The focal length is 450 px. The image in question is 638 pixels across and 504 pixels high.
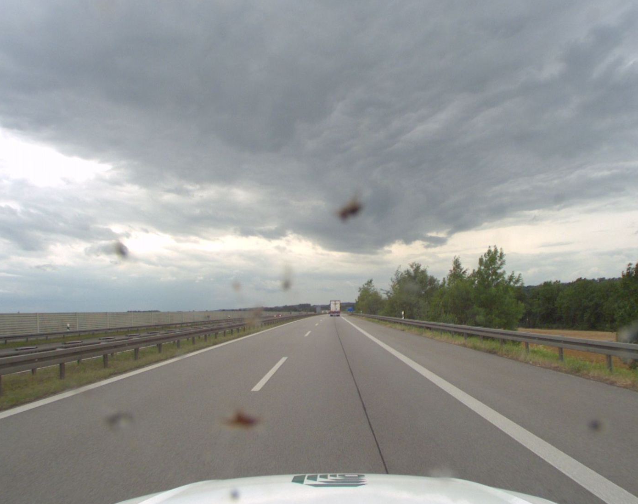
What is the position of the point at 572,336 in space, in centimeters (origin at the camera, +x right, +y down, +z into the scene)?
(624, 205, 1073)

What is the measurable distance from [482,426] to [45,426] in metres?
5.76

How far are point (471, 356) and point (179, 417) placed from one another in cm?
975

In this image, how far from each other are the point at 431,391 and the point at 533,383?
221cm

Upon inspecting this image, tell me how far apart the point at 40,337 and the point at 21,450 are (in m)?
31.6

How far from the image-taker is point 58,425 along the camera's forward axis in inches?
226

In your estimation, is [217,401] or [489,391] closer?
[217,401]

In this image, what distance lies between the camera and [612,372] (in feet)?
32.9

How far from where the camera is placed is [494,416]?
5.87 metres

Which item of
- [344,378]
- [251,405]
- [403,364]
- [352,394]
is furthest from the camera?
[403,364]

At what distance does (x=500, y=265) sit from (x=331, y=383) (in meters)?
27.6

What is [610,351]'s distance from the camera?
9.26 metres

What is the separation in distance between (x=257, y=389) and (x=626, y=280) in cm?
1789

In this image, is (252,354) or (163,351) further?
(163,351)

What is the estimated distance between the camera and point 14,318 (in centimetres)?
3102

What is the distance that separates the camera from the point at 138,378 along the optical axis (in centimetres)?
1002

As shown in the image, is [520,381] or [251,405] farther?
[520,381]

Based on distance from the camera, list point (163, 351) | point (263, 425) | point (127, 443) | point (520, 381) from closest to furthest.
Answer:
point (127, 443) < point (263, 425) < point (520, 381) < point (163, 351)

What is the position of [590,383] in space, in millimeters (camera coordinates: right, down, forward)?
(5198, 2490, 8244)

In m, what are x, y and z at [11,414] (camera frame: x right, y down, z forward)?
(-4.68, 2.44, 6.58)

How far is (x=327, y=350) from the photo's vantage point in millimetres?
16119

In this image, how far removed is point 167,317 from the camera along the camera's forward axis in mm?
57350

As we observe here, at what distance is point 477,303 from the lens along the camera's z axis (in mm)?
33850
